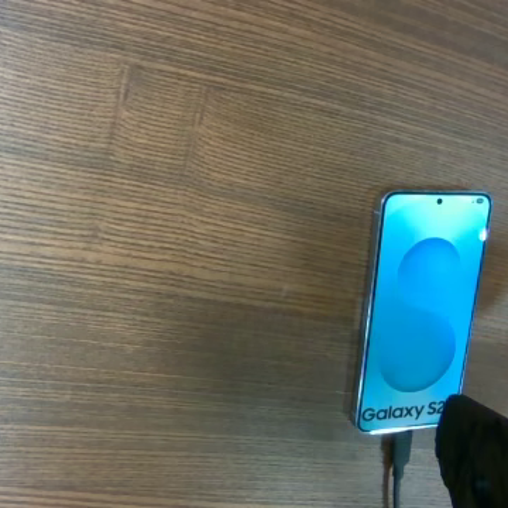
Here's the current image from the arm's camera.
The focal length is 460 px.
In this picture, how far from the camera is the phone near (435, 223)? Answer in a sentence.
The z-distance from the camera to the phone near (435, 223) is 0.251 meters.
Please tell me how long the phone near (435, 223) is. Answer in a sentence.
The span of the phone near (435, 223) along its longest direction is 0.144 meters.
